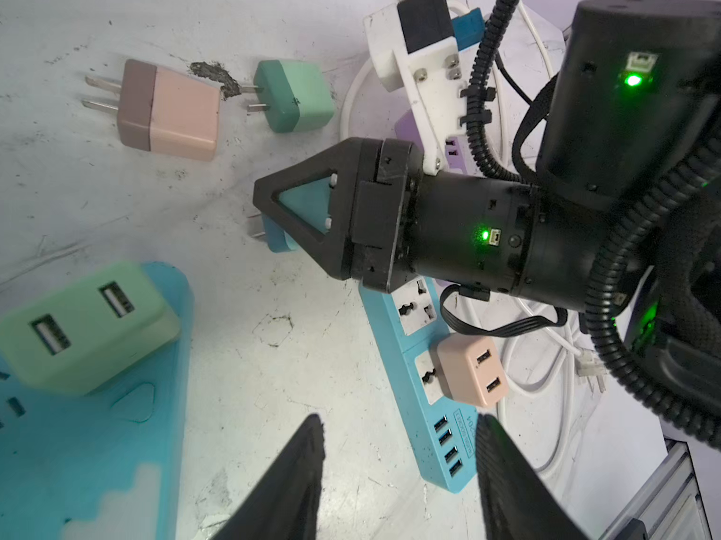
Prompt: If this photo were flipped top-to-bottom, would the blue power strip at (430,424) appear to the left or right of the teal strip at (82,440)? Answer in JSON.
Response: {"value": "right"}

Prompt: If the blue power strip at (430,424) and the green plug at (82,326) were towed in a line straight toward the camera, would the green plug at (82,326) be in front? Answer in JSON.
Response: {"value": "yes"}

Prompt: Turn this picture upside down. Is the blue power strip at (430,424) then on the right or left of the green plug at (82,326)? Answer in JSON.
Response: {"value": "left"}

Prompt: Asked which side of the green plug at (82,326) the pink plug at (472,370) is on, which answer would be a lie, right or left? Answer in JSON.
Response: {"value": "left"}

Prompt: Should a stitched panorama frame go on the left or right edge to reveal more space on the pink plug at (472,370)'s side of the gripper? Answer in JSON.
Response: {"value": "right"}

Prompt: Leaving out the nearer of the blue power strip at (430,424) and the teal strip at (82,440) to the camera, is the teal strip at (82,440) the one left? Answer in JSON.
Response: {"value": "no"}

